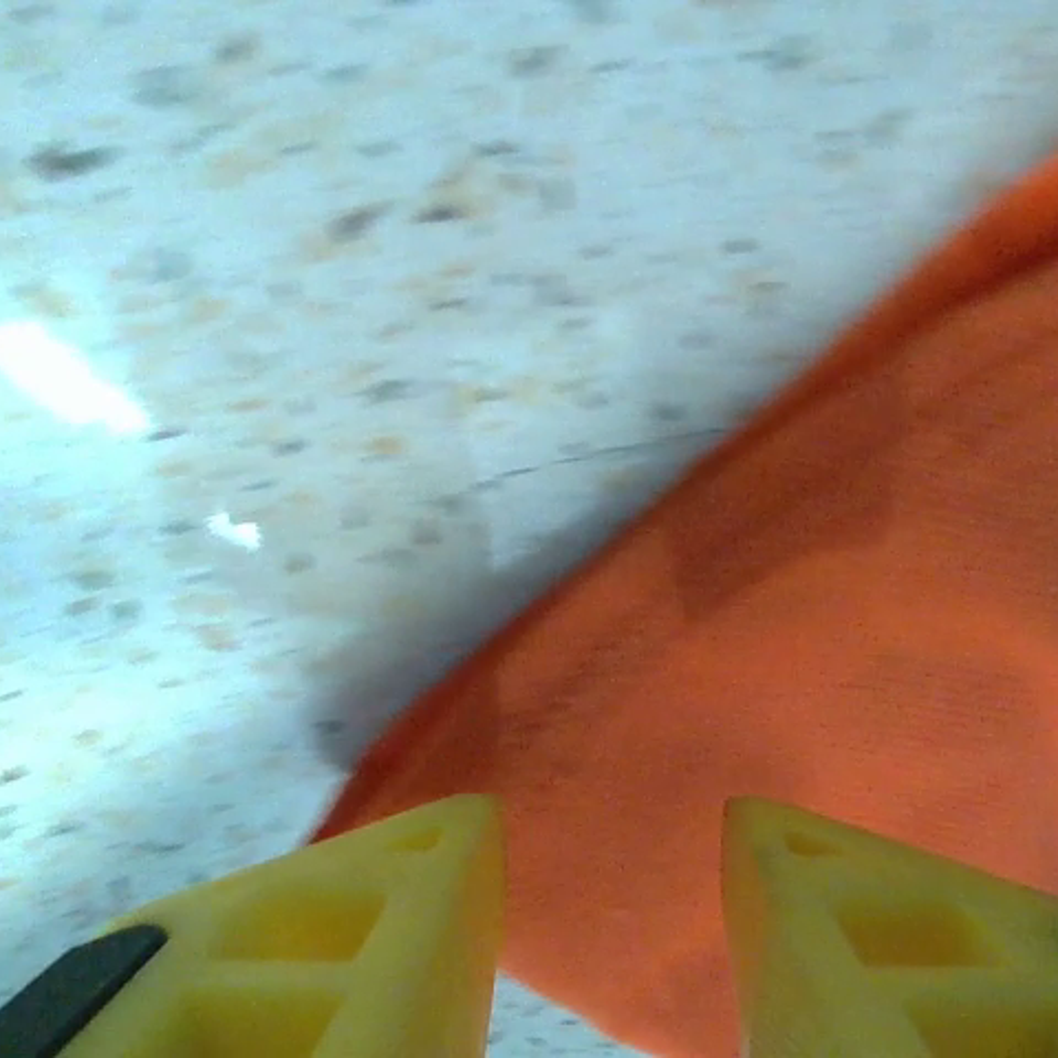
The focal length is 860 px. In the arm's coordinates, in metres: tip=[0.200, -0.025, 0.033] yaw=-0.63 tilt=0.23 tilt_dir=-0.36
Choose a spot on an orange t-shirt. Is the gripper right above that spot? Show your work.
Orange t-shirt: pixel (968, 607)
Spot straight below the gripper: (573, 716)
Gap right in the image ≈ 0.057 m
Gap up in the image ≈ 0.009 m
Image right, in the arm's axes = (cos(yaw), sin(yaw)) = (cos(-0.63), sin(-0.63)) = (0.808, -0.589)
Image up, in the arm's axes = (-sin(yaw), cos(yaw)) = (0.589, 0.808)
Move = gap right × image right + gap up × image up = 0.057 × (0.808, -0.589) + 0.009 × (0.589, 0.808) = (0.051, -0.026) m
New position = tip + move = (0.200, -0.025) + (0.051, -0.026) = (0.251, -0.051) m
Distance to move = √(0.051² + (-0.026)²) = 0.057 m
Lined up (within 0.02 m)? 0.057 ≥ 0.02, so no
